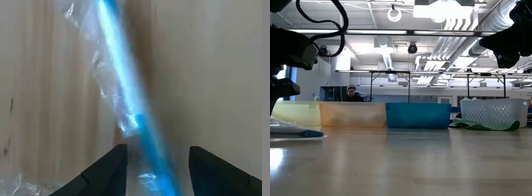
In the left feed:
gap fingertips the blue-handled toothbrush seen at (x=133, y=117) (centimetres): 2.3
